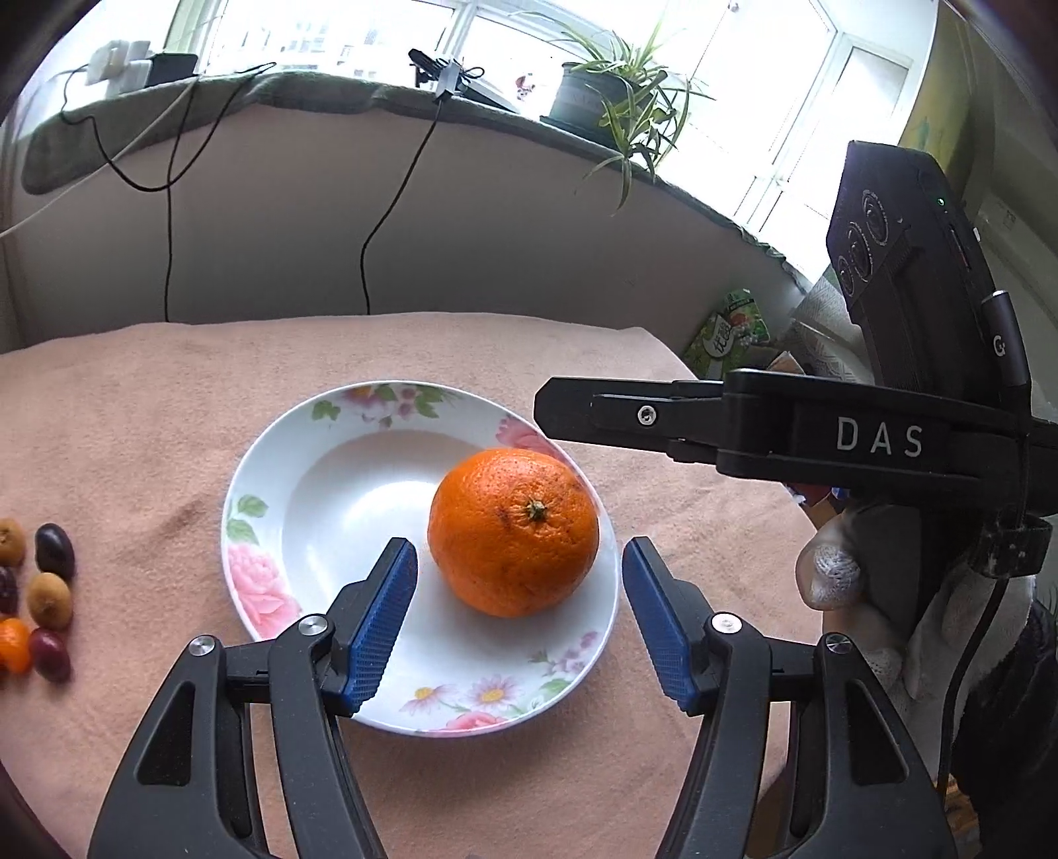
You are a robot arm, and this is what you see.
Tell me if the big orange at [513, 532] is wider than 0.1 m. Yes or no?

no

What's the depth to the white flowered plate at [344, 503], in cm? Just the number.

18.3

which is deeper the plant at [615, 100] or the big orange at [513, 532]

plant

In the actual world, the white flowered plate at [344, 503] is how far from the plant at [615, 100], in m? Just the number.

0.498

